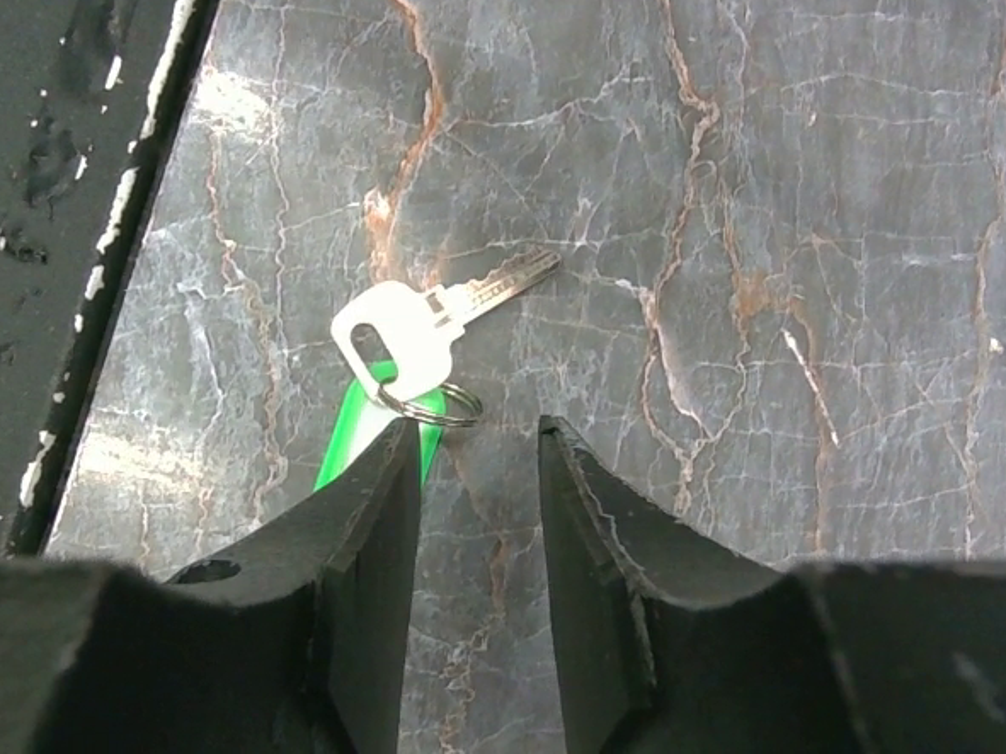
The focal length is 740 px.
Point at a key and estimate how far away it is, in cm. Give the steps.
Location: (417, 320)
Edge pixels: (351, 368), (546, 250)
Apparent size = √((546 - 351)² + (368 - 250)²) = 228 px
Physical size ≈ 5.1 cm
Depth = focal length · physical size / apparent size = 740 · 5.1 / 228 = 16.6 cm
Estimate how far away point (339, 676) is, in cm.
6.8
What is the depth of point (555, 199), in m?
0.17
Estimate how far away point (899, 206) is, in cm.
19.1
